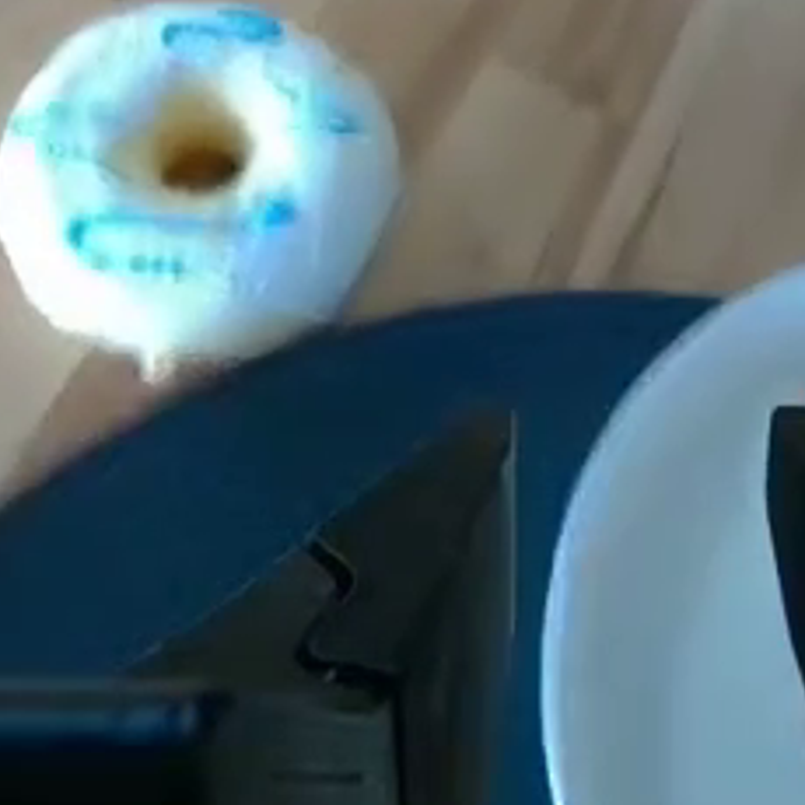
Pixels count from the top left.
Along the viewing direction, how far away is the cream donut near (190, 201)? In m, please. Approximately 0.24 m.
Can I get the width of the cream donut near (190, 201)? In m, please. Approximately 0.08 m.
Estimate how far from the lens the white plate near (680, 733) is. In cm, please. Approximately 22 cm.
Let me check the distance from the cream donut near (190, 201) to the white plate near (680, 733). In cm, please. Approximately 15 cm.
